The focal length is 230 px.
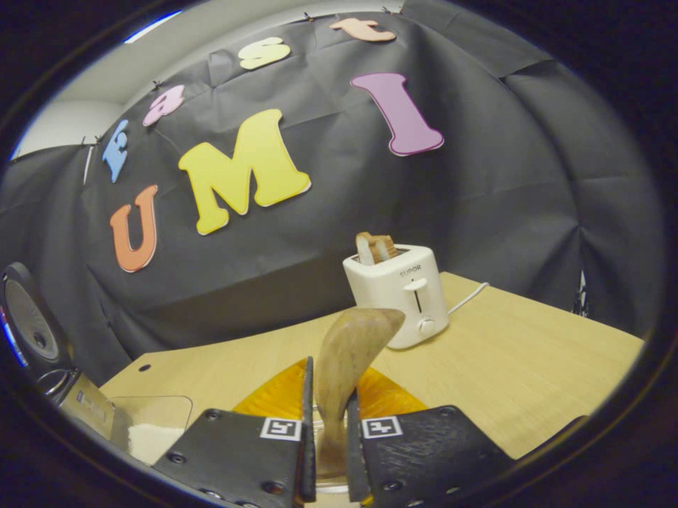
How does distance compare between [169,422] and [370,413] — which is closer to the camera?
[370,413]

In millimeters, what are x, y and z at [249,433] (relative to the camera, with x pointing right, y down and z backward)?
(-30, 70, -52)

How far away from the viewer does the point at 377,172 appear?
20.21 inches

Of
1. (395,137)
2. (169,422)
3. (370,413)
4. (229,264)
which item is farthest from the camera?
(229,264)

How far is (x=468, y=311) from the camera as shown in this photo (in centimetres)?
39.0

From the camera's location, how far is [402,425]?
60 mm

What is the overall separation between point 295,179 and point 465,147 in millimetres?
456

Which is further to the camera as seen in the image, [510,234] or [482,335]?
[510,234]

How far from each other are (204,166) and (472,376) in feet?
2.66

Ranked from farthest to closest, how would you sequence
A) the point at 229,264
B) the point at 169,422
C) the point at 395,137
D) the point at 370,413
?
the point at 229,264
the point at 395,137
the point at 169,422
the point at 370,413

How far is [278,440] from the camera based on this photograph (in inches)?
1.99

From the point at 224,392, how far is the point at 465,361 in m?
0.42

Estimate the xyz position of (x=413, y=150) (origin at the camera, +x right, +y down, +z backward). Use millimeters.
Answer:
(184, -288, -494)

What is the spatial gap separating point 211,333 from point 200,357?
0.13 metres

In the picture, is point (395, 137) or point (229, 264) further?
point (229, 264)

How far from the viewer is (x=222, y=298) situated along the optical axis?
1.940 feet

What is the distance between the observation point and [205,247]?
57.8 cm

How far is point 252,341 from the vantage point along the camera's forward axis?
0.55 m

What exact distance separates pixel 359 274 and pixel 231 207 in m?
0.41

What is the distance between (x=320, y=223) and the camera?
54.5 centimetres

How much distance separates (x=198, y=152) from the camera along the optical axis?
1.815 ft

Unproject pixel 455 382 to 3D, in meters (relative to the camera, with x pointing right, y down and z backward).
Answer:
(0.157, 0.182, -0.227)

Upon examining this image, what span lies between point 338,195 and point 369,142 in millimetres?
171
